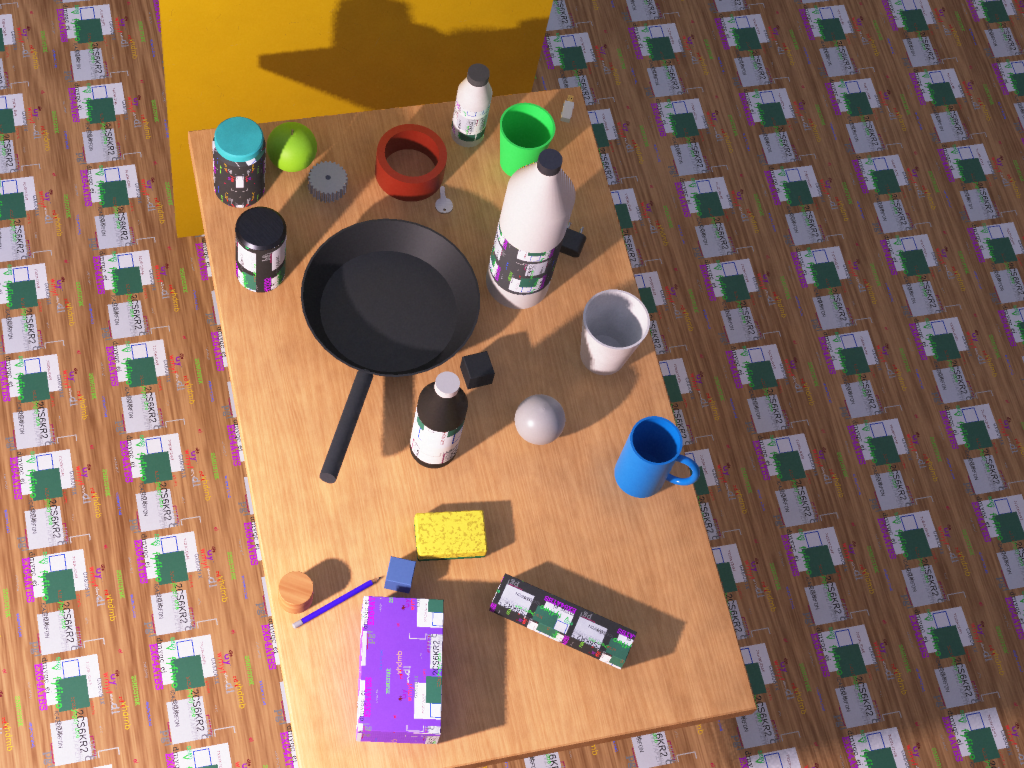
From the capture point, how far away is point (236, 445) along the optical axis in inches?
117.79

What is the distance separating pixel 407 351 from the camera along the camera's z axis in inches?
94.88

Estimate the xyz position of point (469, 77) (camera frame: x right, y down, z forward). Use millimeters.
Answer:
(-58, -417, 2443)

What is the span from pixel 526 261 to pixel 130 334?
3.204 ft

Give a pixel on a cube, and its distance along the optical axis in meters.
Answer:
[477, 370], 2.377 meters

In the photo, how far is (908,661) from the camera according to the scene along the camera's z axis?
298.0 centimetres

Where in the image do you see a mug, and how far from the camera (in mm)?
(656, 448), 2367 mm

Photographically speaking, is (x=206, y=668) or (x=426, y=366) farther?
(x=206, y=668)

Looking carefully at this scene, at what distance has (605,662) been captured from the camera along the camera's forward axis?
2.259 metres

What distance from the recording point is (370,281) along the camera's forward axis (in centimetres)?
244.9

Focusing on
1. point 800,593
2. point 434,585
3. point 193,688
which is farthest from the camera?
point 800,593

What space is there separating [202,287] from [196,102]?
420 mm

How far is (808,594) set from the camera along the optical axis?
3.009 meters

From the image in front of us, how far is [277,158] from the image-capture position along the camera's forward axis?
2469mm

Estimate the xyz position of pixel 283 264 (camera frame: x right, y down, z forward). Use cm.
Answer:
(-30.5, -15.9, 239.4)

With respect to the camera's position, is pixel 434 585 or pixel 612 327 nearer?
pixel 434 585

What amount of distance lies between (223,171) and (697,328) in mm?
1094

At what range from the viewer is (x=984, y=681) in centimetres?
298.2

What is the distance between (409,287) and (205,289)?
2.512 ft
